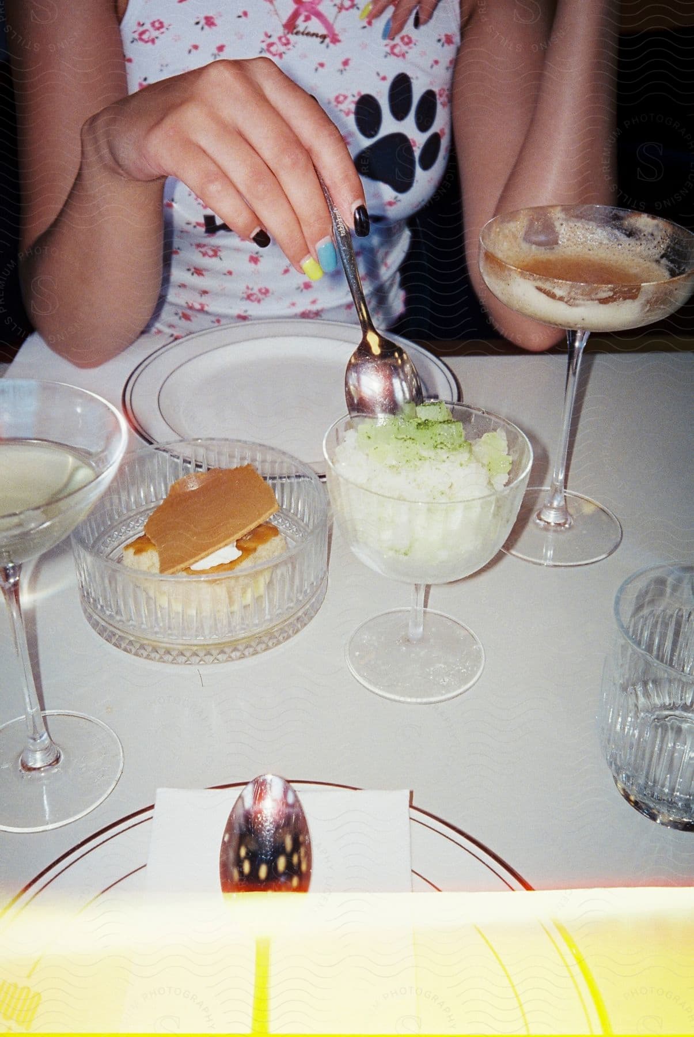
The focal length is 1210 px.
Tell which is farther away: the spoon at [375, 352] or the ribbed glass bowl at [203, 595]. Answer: The spoon
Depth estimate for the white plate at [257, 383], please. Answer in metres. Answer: Approximately 0.761 m
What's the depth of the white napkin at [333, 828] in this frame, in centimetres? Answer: Approximately 46.9 cm
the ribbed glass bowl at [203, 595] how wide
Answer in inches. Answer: Approximately 4.5 in
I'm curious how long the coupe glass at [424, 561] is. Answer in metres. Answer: Approximately 0.130 m
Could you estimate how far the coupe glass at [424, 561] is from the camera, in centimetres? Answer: Approximately 51.3 cm
